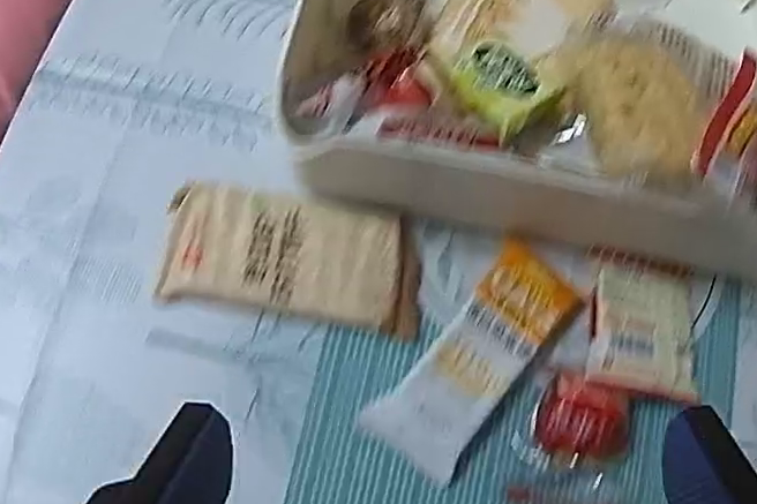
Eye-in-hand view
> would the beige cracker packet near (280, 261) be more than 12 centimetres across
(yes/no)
No
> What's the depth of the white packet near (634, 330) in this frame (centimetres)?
It's about 35.9 centimetres away.
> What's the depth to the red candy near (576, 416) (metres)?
Close to 0.329 metres.
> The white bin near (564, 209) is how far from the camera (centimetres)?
About 33.6 centimetres.
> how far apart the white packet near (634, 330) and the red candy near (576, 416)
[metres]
About 0.060 metres.
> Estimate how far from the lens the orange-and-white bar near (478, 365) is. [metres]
About 0.340 metres from the camera.
